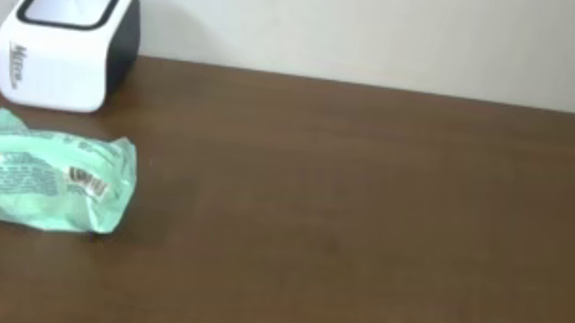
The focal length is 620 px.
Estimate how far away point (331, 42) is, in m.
0.611
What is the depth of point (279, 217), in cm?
41.5
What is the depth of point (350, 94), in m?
0.602
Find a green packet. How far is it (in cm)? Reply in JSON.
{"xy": [40, 179], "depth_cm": 35.3}
